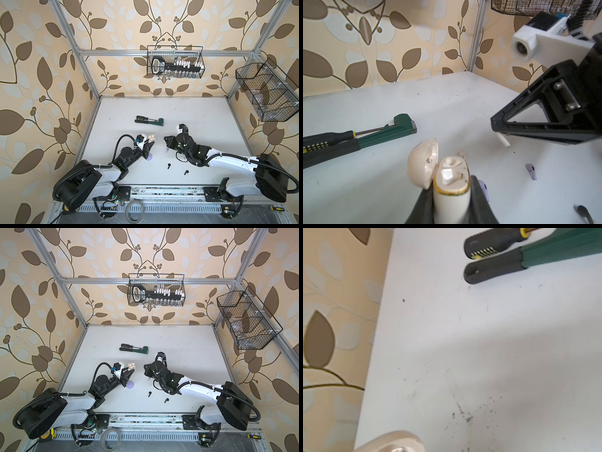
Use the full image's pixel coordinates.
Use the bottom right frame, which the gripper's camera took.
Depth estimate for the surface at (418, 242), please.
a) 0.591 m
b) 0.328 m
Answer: a
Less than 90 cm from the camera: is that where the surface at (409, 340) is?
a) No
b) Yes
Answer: b
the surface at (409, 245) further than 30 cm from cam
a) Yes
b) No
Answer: a
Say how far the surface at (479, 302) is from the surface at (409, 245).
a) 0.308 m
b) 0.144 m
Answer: a
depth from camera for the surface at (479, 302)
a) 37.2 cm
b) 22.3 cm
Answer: a
